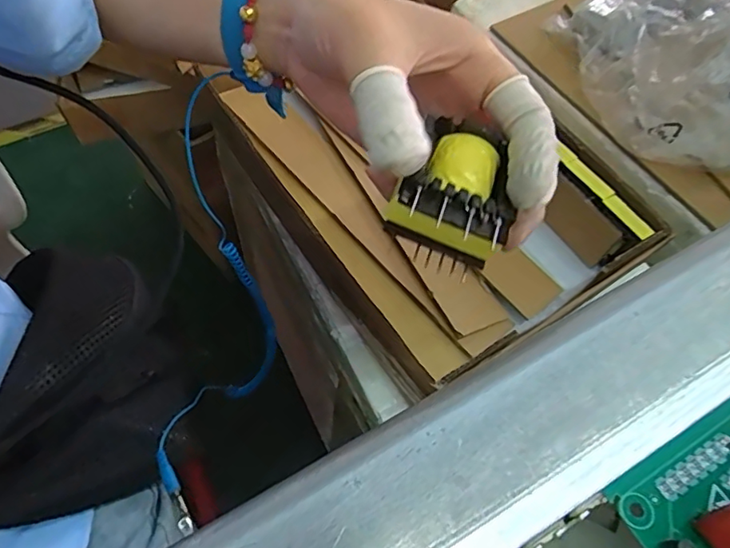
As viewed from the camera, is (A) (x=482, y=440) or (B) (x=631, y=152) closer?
(A) (x=482, y=440)

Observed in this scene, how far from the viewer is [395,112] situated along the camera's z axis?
0.18 metres

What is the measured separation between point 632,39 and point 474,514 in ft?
1.96

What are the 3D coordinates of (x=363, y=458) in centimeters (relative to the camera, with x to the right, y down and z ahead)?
(0.0, 5.4, 15.9)

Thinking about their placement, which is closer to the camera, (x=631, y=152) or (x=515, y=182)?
(x=515, y=182)

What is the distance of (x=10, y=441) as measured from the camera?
0.853ft

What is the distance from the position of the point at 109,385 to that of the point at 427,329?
0.734 feet

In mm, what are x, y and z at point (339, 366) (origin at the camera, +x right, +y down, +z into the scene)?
(-23, 79, 465)

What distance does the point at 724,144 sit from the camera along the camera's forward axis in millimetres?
507

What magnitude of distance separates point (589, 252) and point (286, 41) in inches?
12.87

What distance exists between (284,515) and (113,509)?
22.6 cm

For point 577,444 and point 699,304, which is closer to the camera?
point 577,444

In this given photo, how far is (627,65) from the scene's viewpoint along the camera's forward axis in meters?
0.54

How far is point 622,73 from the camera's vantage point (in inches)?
21.53

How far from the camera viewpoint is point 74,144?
1.06 m

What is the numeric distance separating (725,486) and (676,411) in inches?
1.04

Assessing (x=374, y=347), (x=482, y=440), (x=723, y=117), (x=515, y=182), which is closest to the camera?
(x=482, y=440)

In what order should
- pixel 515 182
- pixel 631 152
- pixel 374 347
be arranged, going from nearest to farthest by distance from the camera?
1. pixel 515 182
2. pixel 374 347
3. pixel 631 152

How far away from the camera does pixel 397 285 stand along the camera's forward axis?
0.42 m

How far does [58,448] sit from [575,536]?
0.891 feet

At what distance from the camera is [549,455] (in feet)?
0.53

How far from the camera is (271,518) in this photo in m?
0.15

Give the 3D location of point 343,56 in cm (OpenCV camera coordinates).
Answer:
(-0.8, -7.9, 19.2)
